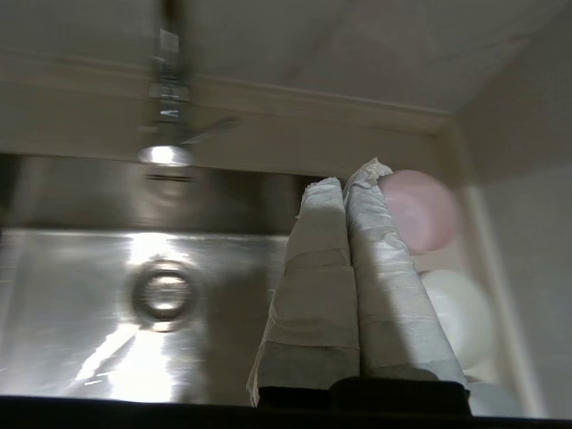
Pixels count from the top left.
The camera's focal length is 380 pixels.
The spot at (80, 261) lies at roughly 25.4 in from the camera.
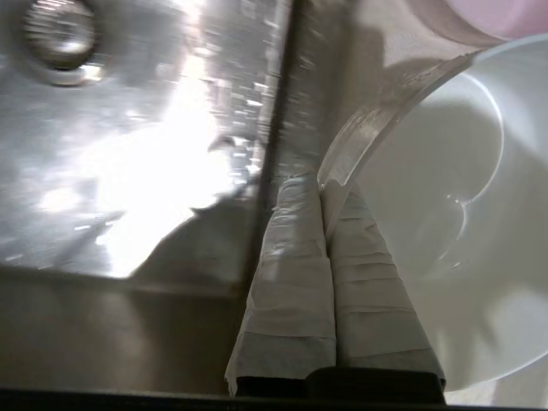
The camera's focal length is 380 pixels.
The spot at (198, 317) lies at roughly 16.3 in from the camera.
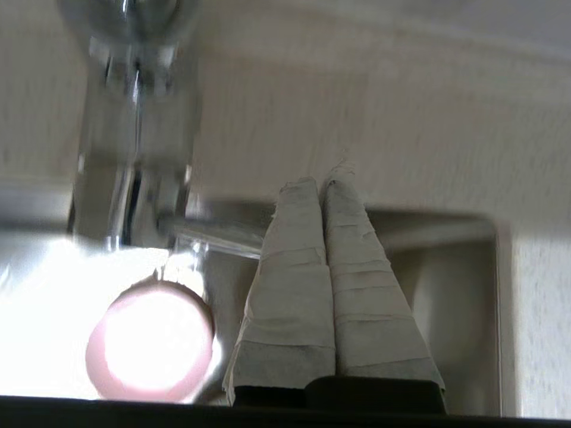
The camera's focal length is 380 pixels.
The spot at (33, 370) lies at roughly 15.8 in from the camera.
